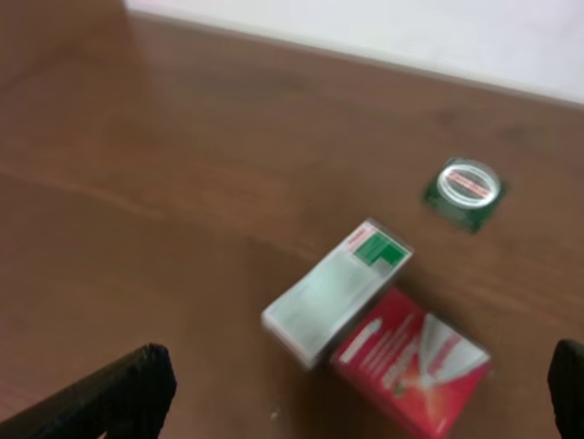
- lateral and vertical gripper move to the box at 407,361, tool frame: 38mm right, 133mm down
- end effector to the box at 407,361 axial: 132mm
